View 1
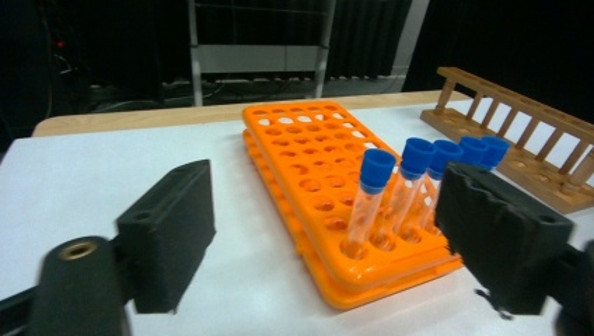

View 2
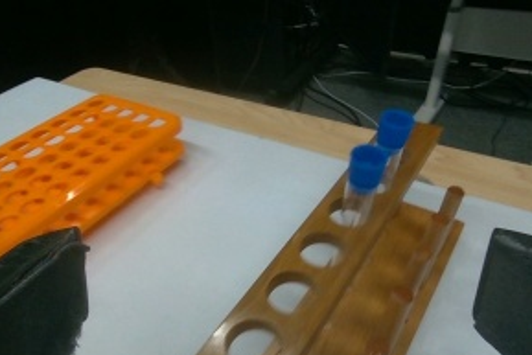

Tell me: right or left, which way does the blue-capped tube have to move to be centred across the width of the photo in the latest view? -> left
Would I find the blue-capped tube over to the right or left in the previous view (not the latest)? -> right
